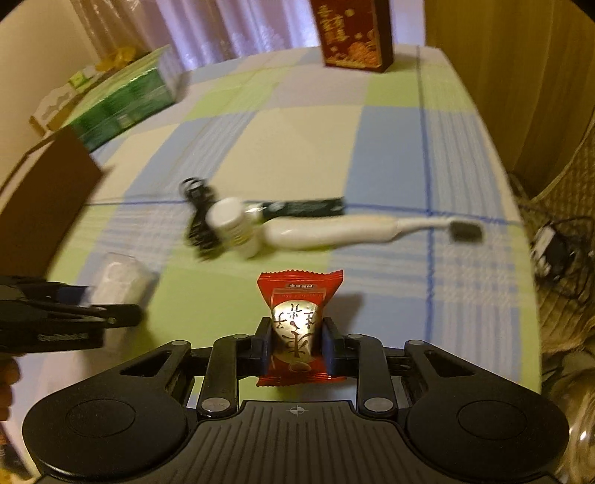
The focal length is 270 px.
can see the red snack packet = Y
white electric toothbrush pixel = (x=335, y=229)
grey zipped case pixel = not found
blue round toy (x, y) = not in view
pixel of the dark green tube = (x=304, y=209)
